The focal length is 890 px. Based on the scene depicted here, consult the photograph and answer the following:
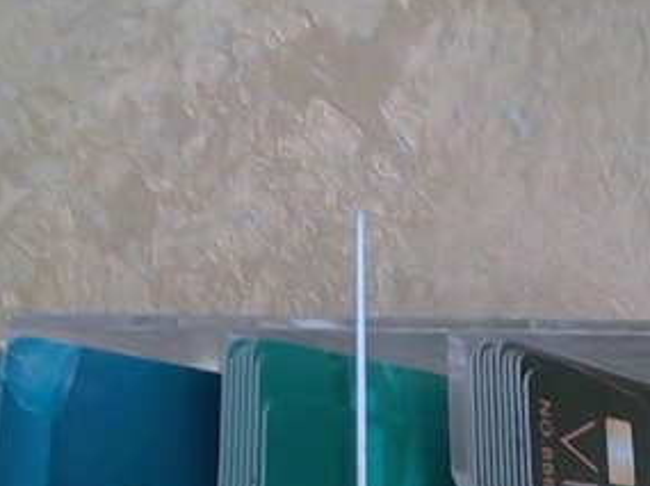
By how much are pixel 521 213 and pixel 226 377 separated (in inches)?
3.56

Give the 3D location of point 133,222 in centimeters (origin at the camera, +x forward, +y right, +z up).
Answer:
(20.9, -4.4, 0.4)

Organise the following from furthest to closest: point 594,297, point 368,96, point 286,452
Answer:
point 368,96
point 594,297
point 286,452

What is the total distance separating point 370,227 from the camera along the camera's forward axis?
7.83 inches

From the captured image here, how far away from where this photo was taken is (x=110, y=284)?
0.205m

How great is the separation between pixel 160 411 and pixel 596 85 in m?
0.126

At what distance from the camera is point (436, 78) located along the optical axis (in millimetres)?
210

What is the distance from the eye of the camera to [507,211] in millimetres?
195

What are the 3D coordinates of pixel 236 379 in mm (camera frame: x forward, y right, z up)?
(129, -13, -20)

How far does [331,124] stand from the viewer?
8.26 inches

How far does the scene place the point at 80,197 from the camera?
0.702ft

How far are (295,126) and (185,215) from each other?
1.28 inches

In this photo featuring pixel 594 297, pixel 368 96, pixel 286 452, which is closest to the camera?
pixel 286 452

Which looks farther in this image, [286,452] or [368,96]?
[368,96]

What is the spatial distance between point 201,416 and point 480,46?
0.117 m

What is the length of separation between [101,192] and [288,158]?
4.5 cm

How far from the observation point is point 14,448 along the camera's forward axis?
119 millimetres

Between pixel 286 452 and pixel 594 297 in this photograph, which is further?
pixel 594 297

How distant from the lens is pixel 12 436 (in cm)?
11.9

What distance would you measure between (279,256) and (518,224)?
0.174ft

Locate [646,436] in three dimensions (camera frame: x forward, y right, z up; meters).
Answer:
(0.139, 0.052, -0.031)

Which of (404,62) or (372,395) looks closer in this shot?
(372,395)

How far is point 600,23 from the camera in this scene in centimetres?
20.8
